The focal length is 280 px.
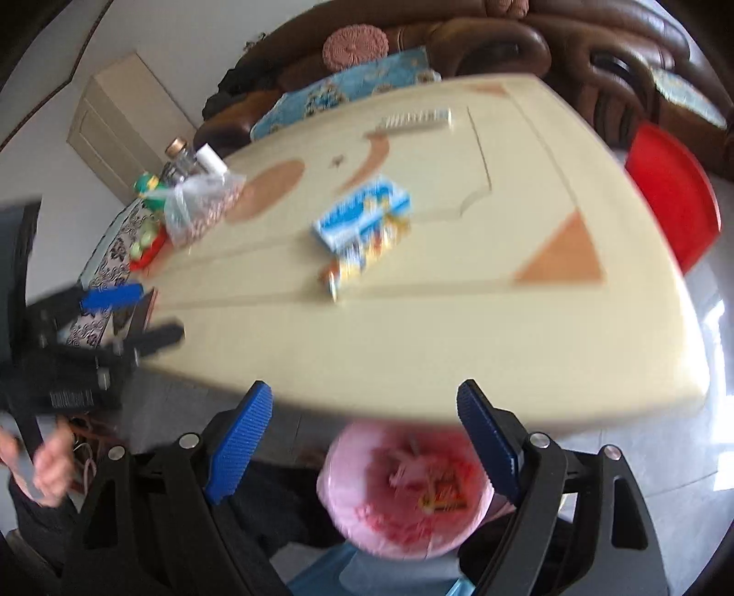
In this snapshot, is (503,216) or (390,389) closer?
(390,389)

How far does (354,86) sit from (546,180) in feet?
3.43

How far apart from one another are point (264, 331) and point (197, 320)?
6.53 inches

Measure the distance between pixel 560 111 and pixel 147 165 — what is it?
2.98m

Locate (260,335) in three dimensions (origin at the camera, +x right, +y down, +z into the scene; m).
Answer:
(-0.125, 0.032, 0.326)

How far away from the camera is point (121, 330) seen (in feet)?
1.74

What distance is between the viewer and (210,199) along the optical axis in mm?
522

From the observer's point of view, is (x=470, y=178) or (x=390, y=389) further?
(x=470, y=178)

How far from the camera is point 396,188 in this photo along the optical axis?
0.33m

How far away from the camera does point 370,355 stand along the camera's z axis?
0.847 ft

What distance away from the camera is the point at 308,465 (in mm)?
638

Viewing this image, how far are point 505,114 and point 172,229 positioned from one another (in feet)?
2.46

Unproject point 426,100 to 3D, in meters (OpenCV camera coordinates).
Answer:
(0.141, -0.471, 0.496)

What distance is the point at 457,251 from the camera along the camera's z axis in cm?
27.7

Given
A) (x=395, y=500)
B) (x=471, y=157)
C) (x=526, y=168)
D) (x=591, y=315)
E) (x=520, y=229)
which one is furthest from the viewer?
(x=395, y=500)

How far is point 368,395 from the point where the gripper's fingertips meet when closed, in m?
0.12

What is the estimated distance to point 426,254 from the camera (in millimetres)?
290

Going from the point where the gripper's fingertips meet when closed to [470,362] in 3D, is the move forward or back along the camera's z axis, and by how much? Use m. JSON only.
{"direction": "forward", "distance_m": 0.090}

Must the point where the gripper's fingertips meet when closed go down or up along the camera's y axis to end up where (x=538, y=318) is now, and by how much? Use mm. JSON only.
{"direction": "up", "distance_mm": 29}

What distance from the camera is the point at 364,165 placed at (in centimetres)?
42.5

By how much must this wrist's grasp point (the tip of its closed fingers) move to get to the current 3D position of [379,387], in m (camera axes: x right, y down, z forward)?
(0.012, 0.031, 0.110)

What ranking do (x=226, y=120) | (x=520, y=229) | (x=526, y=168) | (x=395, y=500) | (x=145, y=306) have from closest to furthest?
(x=520, y=229) → (x=526, y=168) → (x=395, y=500) → (x=145, y=306) → (x=226, y=120)

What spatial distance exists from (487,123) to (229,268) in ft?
1.68

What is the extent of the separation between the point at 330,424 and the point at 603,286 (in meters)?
0.71

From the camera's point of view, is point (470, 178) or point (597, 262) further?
point (470, 178)

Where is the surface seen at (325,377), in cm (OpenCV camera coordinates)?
(-3.6, 6.5, 26.5)

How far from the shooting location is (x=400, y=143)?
0.43 meters
